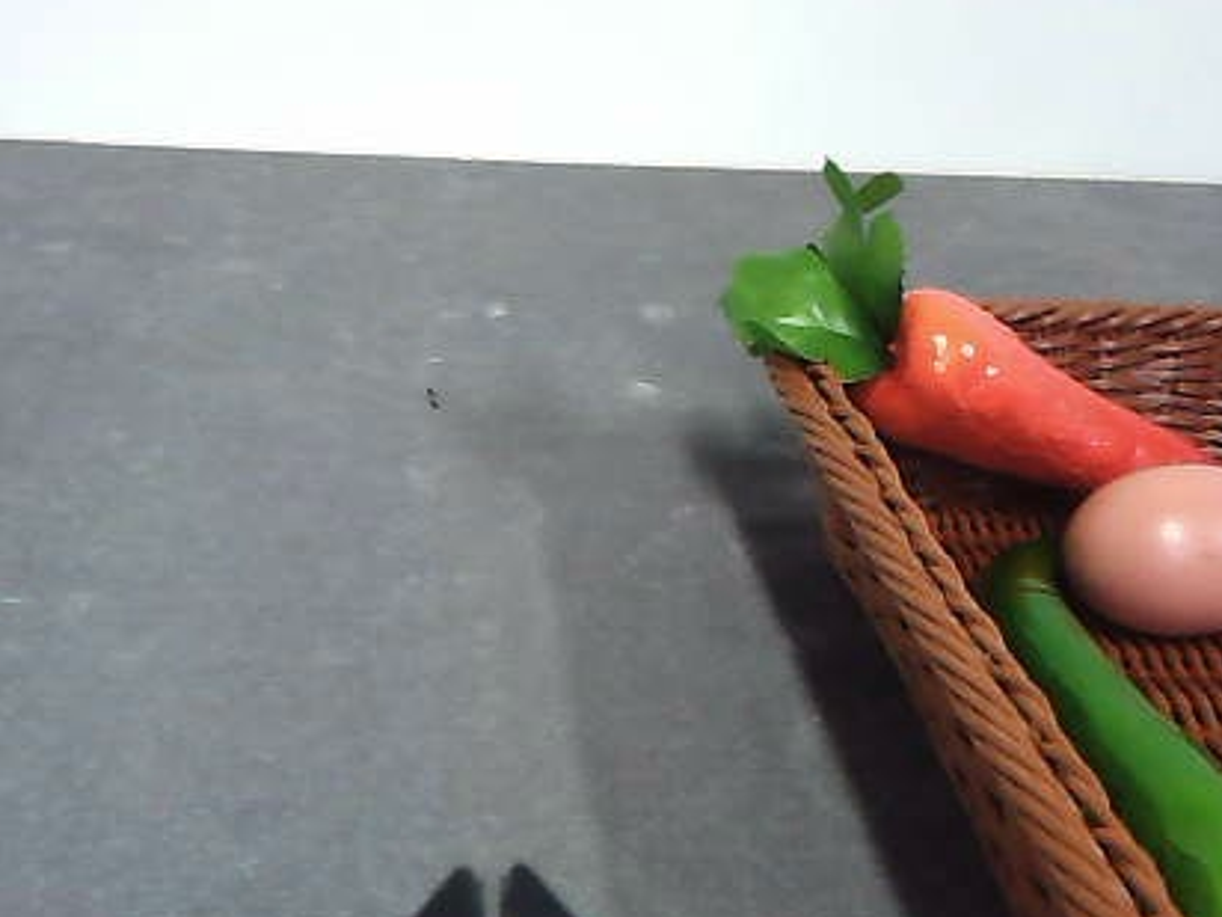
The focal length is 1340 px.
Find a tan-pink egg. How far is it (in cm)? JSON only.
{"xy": [1181, 547], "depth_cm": 33.4}
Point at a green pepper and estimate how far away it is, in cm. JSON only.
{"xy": [1170, 802], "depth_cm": 25.8}
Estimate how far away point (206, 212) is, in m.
0.62
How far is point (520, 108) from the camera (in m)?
0.71
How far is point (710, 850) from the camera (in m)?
0.30
